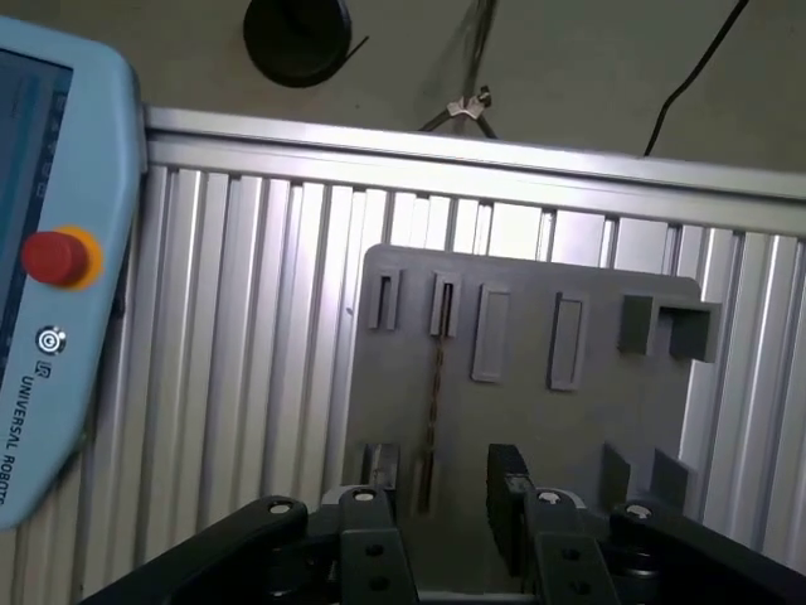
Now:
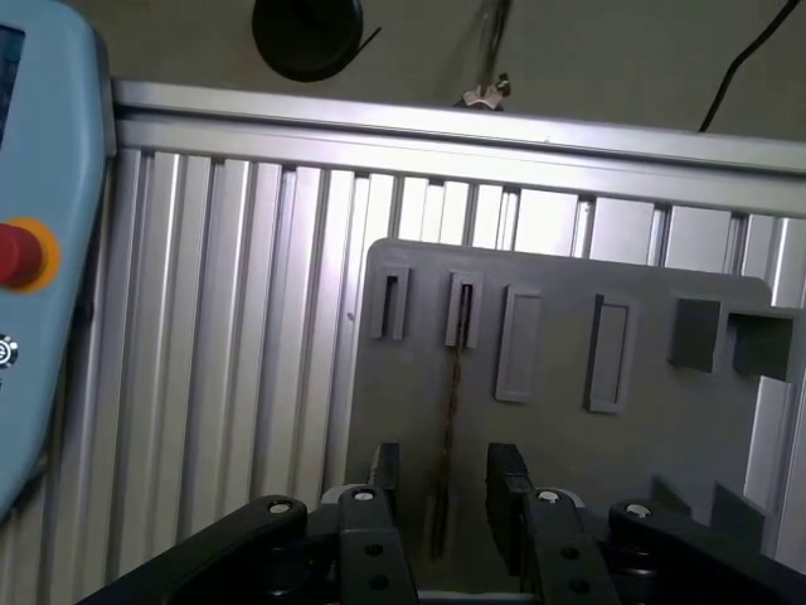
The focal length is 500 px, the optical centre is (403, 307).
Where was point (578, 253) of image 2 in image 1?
[542, 257]
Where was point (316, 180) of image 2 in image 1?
[320, 194]
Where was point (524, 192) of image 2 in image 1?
[496, 205]
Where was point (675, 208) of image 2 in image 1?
[622, 219]
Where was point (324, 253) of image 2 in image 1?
[327, 257]
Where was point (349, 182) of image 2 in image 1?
[348, 196]
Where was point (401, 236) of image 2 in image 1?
[392, 242]
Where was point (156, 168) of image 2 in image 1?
[180, 182]
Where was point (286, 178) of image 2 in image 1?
[294, 192]
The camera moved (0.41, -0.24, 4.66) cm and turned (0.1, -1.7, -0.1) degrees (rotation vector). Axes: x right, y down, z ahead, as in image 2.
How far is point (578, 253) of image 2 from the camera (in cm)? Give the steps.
Match in image 1: (542, 257)
Lens distortion: small
Corrected for the turn = (542, 257) rotated by (-0.1, 1.7, 0.1) degrees = (558, 258)
Disparity in x = 558 - 578 = -20 px
Pixels from centre = 558 - 403 = 155 px
Depth = (focal length · move right - pixels from centre · move ahead) / disparity = (500 · 0.41 - 155 · 4.66) / (-20) = (205 - 722.3) / (-20) = -517.3 / (-20) = 25.9 cm
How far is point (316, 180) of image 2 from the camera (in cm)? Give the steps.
Match in image 1: (320, 194)
Lens distortion: small
Corrected for the turn = (320, 194) rotated by (-0.1, 1.7, 0.1) degrees = (335, 195)
Disparity in x = 335 - 316 = 19 px
Pixels from centre = 335 - 403 = -68 px
Depth = (focal length · move right - pixels from centre · move ahead) / disparity = (500 · 0.41 - (-68) · 4.66) / 19 = (205 - (-316.88)) / 19 = 521.88 / 19 = 27.5 cm
